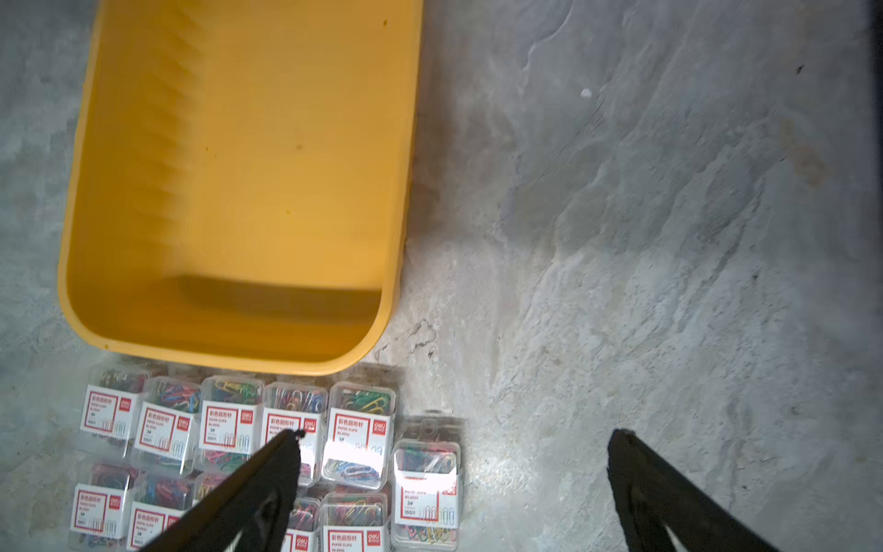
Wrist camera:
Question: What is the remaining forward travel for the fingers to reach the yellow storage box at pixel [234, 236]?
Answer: 8.0 inches ahead.

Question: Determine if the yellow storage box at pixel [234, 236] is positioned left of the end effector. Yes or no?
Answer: yes

